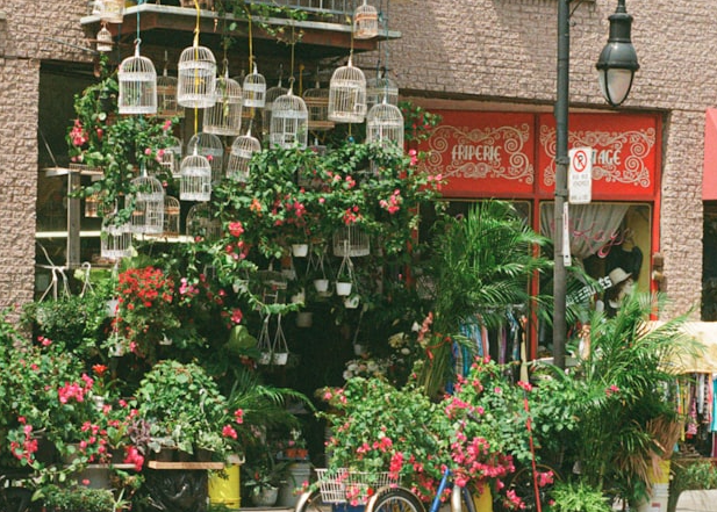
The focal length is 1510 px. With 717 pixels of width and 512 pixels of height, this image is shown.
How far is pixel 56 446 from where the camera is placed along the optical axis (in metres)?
11.0

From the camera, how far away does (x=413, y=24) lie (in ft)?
53.1

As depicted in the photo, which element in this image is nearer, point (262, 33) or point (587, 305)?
point (262, 33)

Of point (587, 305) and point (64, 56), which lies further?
point (587, 305)

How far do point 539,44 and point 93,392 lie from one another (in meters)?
6.99

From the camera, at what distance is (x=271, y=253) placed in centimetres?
1400

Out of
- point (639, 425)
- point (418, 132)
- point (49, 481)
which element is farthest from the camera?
point (418, 132)

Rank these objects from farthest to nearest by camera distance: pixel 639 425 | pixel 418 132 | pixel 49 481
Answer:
pixel 418 132, pixel 639 425, pixel 49 481

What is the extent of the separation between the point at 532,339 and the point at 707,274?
254cm

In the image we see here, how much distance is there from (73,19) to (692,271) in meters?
7.73

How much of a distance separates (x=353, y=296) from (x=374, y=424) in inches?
135

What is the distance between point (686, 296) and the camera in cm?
1762

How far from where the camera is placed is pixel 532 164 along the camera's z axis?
1720cm

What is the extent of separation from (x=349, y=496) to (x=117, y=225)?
4027 millimetres

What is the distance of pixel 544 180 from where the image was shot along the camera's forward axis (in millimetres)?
17237

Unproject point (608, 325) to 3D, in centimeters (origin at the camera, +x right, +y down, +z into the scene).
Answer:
(213, 60, 1297)

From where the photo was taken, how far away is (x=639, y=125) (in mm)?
17675

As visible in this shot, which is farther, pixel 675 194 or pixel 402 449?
pixel 675 194

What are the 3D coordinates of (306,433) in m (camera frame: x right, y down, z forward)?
(-0.54, 1.85, 15.64)

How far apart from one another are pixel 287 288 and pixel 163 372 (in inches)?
108

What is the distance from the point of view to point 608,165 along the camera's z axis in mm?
17588

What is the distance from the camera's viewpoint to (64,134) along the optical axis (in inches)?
586

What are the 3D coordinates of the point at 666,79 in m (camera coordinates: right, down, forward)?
(3.53, -2.03, 17.52)
